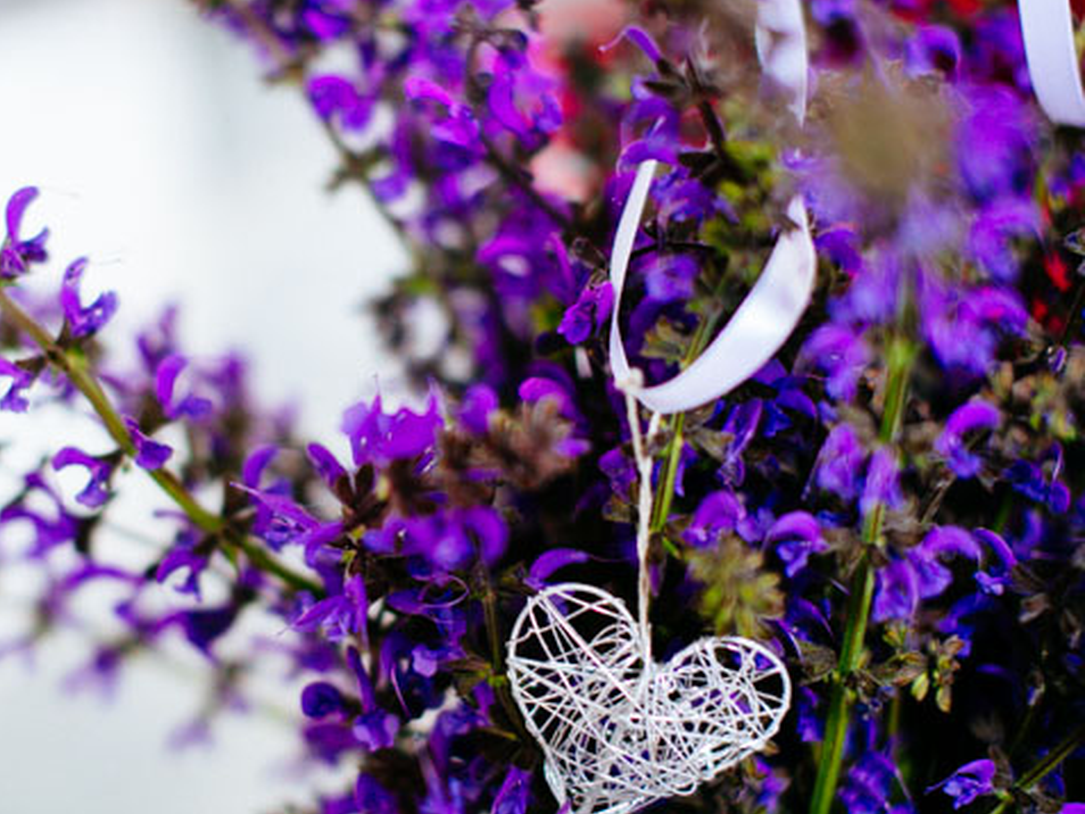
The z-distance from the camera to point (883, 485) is 34.7 cm.
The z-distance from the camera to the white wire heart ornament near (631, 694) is 36.4 cm.
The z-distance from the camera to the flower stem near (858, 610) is 36.6 cm.
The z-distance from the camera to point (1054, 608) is 37.7 cm.
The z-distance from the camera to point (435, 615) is 38.4 cm.
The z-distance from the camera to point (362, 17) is 47.8 cm.
